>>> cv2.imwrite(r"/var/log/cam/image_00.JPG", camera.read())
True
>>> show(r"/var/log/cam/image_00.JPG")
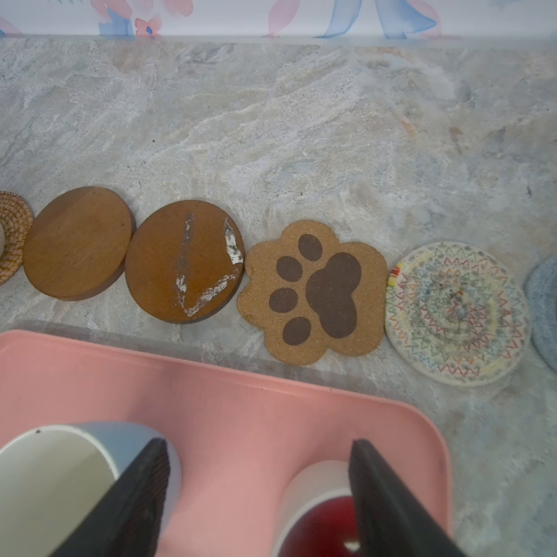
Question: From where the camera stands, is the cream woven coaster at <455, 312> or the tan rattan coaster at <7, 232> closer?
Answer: Closer: the cream woven coaster

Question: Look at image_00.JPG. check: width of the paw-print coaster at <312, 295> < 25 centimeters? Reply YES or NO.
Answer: YES

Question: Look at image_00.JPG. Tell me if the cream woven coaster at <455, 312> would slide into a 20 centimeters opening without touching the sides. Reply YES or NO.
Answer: YES

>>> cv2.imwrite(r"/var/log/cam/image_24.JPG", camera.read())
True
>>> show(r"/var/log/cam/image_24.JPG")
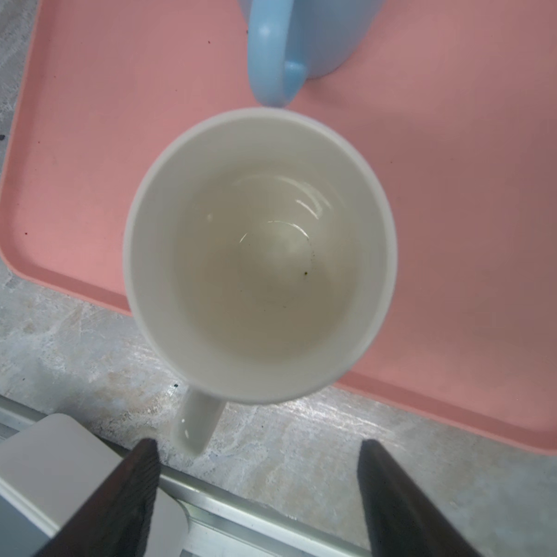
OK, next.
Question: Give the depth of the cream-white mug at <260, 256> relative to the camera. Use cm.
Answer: Around 19.3 centimeters.

